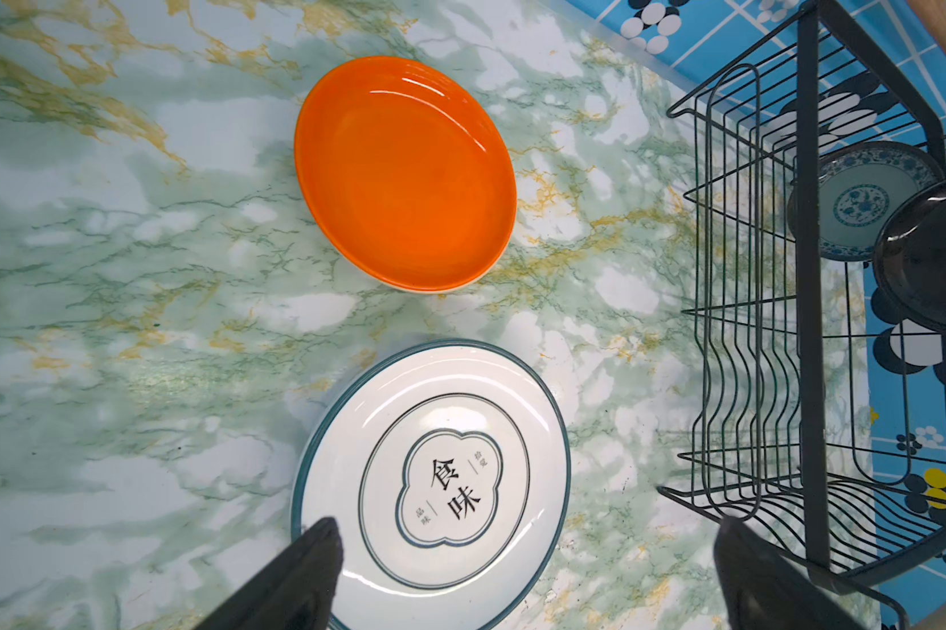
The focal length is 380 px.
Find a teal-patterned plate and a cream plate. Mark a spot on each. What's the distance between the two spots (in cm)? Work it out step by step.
Teal-patterned plate: at (872, 174), depth: about 49.5 cm
Cream plate: at (435, 468), depth: about 25.5 cm
Difference in the image plane: about 57.9 cm
Depth difference = 49.5 - 25.5 = 24.0 cm
Distance = sqrt(difference in the image plane^2 + depth difference^2) = sqrt(57.9^2 + 24.0^2) = 62.7 cm
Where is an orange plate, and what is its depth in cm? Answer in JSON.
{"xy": [405, 172], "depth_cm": 28.3}
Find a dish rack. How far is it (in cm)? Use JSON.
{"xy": [781, 453], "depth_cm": 51.1}
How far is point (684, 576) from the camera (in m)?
0.41
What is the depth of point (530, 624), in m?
0.31
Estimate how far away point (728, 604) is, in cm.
9.0
